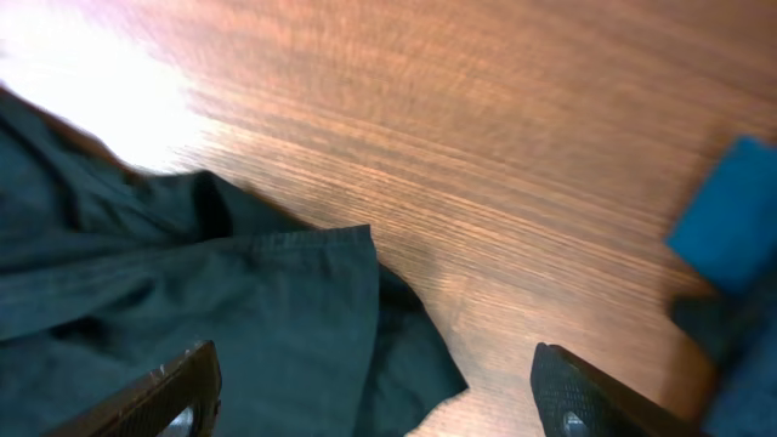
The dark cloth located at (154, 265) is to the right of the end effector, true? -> No.
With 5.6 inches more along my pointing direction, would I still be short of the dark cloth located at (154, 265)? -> No.
